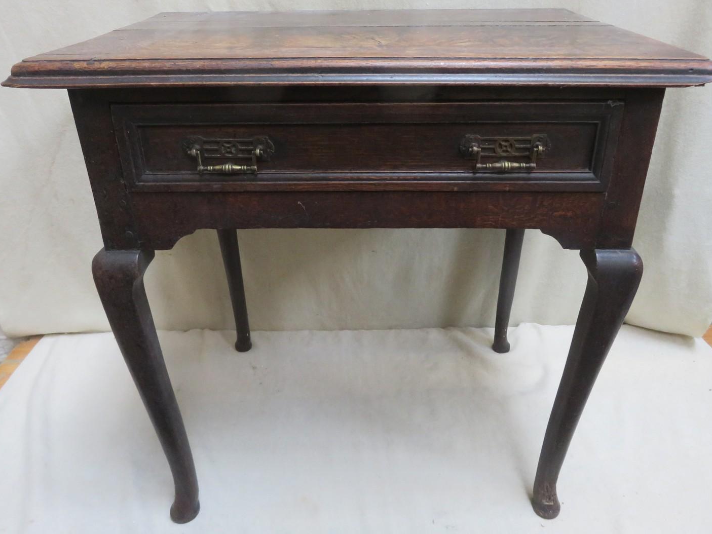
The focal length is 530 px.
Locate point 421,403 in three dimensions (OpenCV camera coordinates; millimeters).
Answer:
(159, 329, 1278)

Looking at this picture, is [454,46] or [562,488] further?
[562,488]

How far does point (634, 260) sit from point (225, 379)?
1.00 m

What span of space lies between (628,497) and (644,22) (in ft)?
3.31

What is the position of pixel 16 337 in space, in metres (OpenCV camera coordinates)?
(-0.97, 0.20, 1.53)

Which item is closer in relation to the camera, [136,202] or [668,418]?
[136,202]

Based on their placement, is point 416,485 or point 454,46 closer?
point 454,46

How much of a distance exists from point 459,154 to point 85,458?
1022 mm

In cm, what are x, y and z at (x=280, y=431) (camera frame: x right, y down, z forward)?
(-17, 38, 121)

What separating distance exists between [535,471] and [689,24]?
3.33 ft

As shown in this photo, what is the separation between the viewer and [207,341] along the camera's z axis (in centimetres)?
150

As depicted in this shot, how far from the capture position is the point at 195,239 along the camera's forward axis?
1.42 meters

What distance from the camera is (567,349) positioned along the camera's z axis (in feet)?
4.71

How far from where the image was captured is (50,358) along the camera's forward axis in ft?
4.74

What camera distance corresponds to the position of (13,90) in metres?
1.23

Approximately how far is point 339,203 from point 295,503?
645 mm

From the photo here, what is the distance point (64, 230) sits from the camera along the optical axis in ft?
4.57

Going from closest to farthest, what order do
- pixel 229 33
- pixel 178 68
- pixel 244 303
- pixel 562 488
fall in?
pixel 178 68 < pixel 229 33 < pixel 562 488 < pixel 244 303

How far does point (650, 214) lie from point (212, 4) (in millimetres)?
1164

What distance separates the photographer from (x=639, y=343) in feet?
4.78

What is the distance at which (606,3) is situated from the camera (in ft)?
3.79

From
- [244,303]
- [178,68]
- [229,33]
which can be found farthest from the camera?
[244,303]

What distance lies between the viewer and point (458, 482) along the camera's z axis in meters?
1.09
